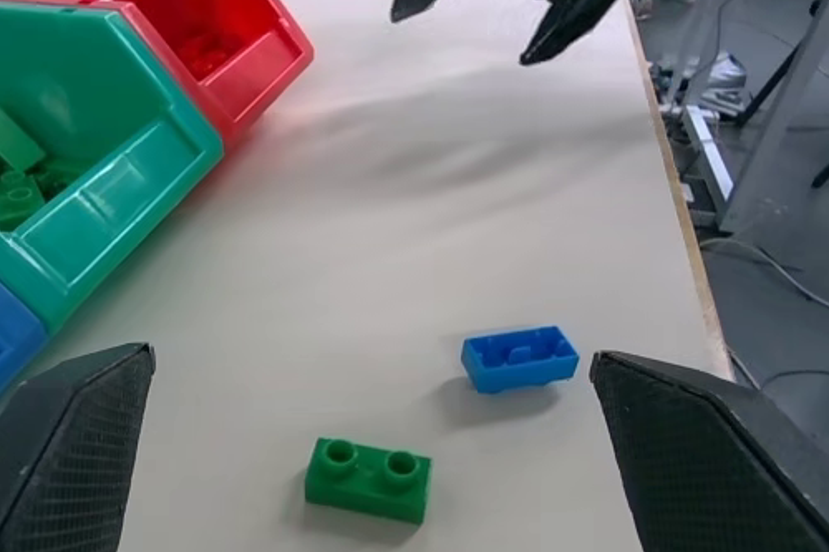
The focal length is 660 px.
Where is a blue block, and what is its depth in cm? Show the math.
Pixel: (524, 358)
Opposite edges: (466, 368), (574, 350)
Apparent span = √((574 − 466)² + (368 − 350)²) = 109 px
Actual span ≈ 3.4 cm
Depth = focal length × actual span / apparent span = 660 × 3.4 / 109 = 20.6 cm
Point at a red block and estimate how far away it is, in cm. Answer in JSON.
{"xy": [208, 15], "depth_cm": 35.8}
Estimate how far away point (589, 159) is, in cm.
31.9
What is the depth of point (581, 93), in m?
0.378
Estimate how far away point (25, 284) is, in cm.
18.7
